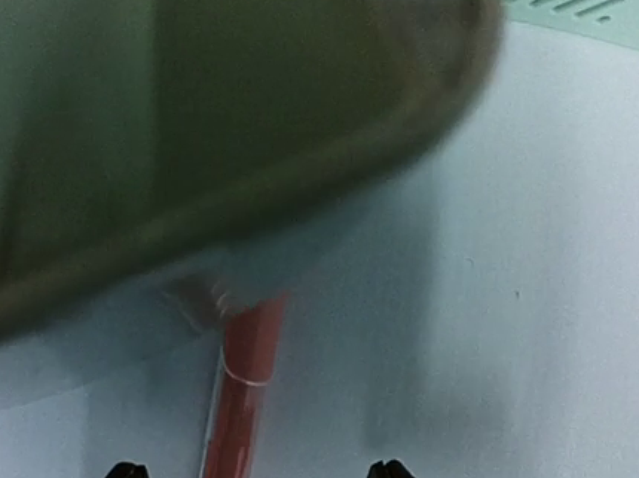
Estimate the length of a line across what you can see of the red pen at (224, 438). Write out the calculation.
Real size ≈ 1.0 cm
Edge pixels: (208, 436), (254, 442)
Size in the image = √((254 - 208)² + (442 - 436)²) = 46 px
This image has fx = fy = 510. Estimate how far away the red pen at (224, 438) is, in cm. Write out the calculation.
Depth = focal length × real size / size in the image = 510 × 1.0 / 46 = 11.1 cm
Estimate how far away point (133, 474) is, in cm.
9.0
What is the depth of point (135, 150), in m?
0.11
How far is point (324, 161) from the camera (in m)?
0.11
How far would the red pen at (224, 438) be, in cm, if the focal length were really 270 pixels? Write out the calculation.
Depth = focal length × real size / size in the image = 270 × 1.0 / 46 = 5.9 cm
